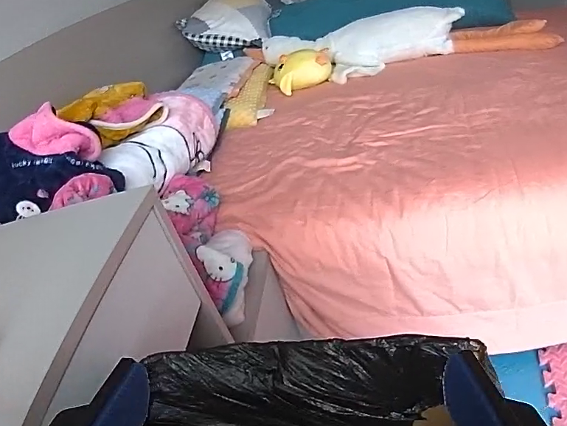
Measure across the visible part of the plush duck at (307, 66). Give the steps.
Real size ≈ 22.2 cm
Edges: (270, 81), (330, 58)
Size in pixels = √((330 - 270)² + (81 - 58)²) = 64 px
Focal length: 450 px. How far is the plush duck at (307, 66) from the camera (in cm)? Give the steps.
Distance = focal length · real size / size in pixels = 450 · 22.2 / 64 = 156.1 cm
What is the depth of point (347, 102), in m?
1.29
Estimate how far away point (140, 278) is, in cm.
45.4
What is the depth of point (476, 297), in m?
0.90
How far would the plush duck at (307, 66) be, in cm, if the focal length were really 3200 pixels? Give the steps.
Distance = focal length · real size / size in pixels = 3200 · 22.2 / 64 = 1110.0 cm
